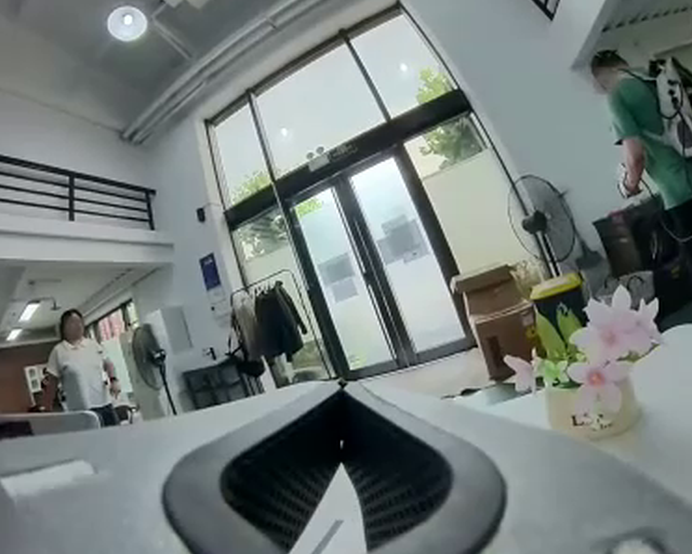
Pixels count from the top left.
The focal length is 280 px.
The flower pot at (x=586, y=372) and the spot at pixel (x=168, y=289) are 471.8 cm apart.
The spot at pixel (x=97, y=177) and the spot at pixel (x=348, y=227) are 365.6 cm apart.
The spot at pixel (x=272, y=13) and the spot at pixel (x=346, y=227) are 299.2 cm apart.
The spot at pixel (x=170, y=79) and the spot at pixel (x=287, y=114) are 245.5 cm apart.
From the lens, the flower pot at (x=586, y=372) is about 22.5 cm away.
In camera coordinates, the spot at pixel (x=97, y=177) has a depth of 307.6 cm.
